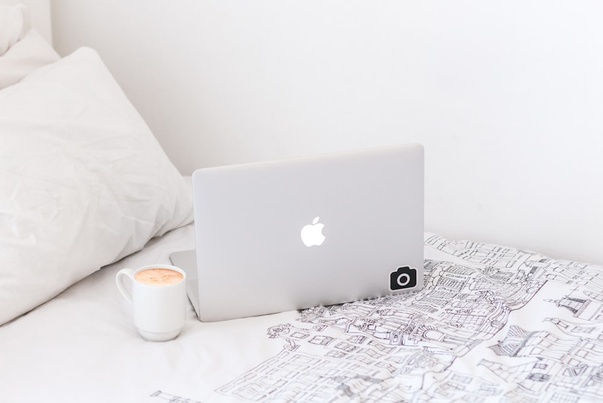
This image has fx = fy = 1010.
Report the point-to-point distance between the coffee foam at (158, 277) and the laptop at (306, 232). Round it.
0.2 m
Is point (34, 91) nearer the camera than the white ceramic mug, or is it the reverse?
the white ceramic mug
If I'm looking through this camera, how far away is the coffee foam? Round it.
1.4 m
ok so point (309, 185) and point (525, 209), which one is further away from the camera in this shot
point (525, 209)
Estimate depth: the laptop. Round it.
1.5 m
